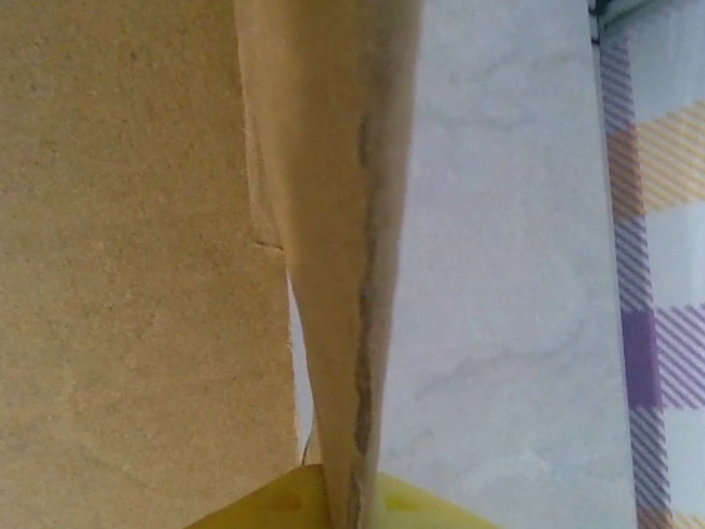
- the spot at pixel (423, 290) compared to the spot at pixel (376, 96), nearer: spot at pixel (376, 96)
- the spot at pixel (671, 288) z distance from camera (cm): 52
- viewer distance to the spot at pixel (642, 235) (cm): 55
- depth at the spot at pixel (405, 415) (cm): 34
